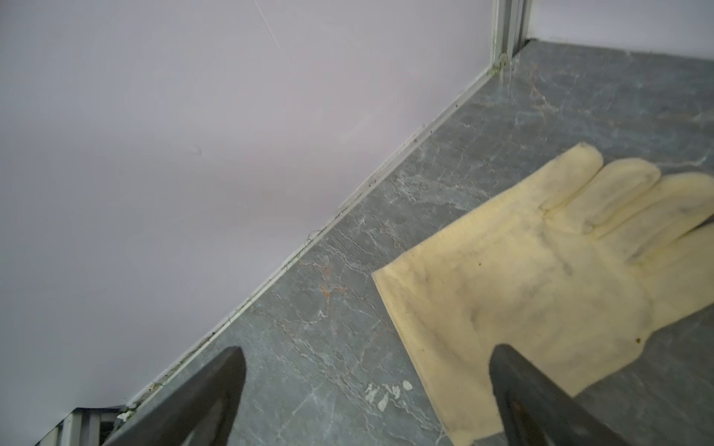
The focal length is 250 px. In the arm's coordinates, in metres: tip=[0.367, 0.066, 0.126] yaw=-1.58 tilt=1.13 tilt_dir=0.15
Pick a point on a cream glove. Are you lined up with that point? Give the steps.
Cream glove: pixel (576, 264)
Where the gripper would land if lowered vertically: (410, 392)
Error right in the picture ~ 0.133 m
Error up in the picture ~ 0.069 m
Picture right, in the arm's axes = (cos(yaw), sin(yaw)) = (cos(-1.58), sin(-1.58)) = (-0.009, -1.000)
Picture up, in the arm's axes = (-sin(yaw), cos(yaw)) = (1.000, -0.009)
Move = error right * picture right + error up * picture up = 0.133 * (-0.009, -1.000) + 0.069 * (1.000, -0.009) = (0.068, -0.134) m
New position = tip + move = (0.367, 0.066) + (0.068, -0.134) = (0.435, -0.068) m
Distance to move = sqrt(0.068**2 + (-0.134)**2) = 0.150 m
Lined up (within 0.02 m)? 0.150 >= 0.02, so no
